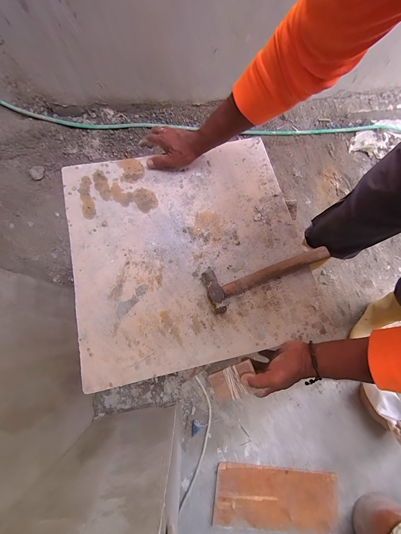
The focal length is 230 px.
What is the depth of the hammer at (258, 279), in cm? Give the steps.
Edge pixels: (212, 306), (326, 248)
Real size parallel to the image plane ≈ 26.9 cm
Size in pixels = √((326 - 212)² + (306 - 248)²) = 128 px
Depth = focal length × real size / size in pixels = 230 × 26.9 / 128 = 48.3 cm
